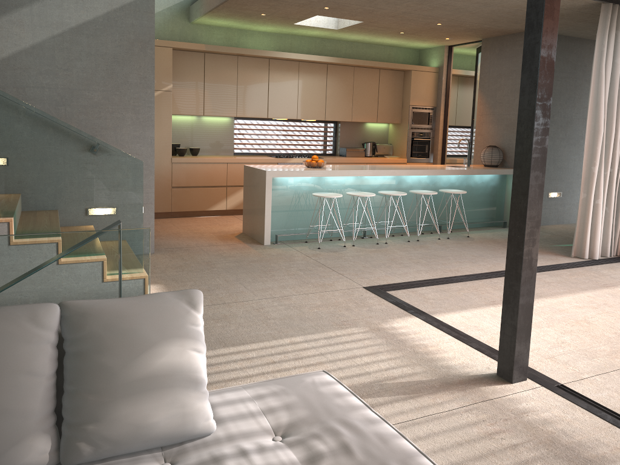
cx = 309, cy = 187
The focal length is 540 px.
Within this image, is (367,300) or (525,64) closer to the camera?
(525,64)

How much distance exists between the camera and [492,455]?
2.44 metres

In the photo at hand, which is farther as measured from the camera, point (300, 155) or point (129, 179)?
point (300, 155)

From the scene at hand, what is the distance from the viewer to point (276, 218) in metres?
6.63

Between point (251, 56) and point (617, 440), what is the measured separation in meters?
7.03

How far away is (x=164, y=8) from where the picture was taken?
26.7ft

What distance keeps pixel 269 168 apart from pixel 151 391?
506 centimetres

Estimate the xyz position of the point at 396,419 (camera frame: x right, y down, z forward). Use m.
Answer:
(0.44, 1.17, 2.70)

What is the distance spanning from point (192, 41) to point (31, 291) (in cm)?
676

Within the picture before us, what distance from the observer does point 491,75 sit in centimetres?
860

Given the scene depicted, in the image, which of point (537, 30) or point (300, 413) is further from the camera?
point (537, 30)

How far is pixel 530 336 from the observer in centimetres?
315

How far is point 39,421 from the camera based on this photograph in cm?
161

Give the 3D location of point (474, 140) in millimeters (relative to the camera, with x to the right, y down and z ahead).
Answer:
(2762, -784, 8957)

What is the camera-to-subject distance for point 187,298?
1.88 m

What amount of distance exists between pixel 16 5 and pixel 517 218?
478cm

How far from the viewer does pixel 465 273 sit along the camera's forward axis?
550cm

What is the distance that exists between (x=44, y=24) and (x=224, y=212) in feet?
13.0

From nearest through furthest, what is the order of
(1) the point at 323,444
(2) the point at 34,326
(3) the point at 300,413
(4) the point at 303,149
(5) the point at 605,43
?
(2) the point at 34,326 < (1) the point at 323,444 < (3) the point at 300,413 < (5) the point at 605,43 < (4) the point at 303,149

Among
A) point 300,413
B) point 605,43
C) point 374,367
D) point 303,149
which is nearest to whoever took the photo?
point 300,413

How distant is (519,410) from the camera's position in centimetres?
283

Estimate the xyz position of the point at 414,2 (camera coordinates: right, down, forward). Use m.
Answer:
(1.25, -2.21, 6.40)

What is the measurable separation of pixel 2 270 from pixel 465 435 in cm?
222
